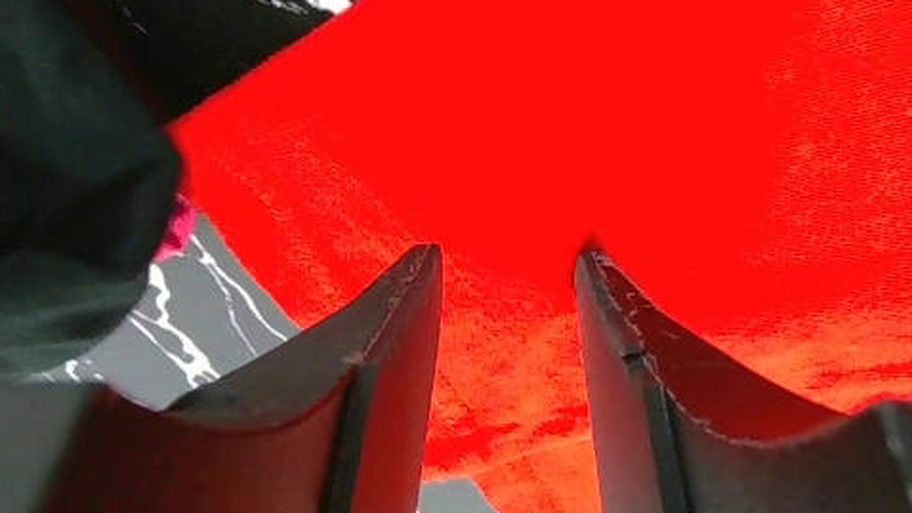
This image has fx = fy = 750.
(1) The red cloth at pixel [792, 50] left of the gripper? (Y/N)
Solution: N.
